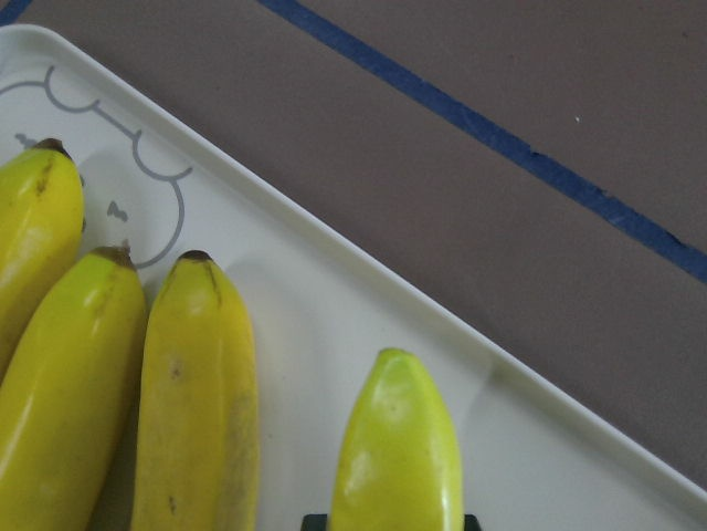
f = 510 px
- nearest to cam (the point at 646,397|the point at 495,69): point at 646,397
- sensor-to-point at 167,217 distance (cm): 21.2
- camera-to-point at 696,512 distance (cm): 17.1
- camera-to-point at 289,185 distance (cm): 21.2
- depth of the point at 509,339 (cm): 19.2
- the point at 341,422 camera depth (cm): 19.1
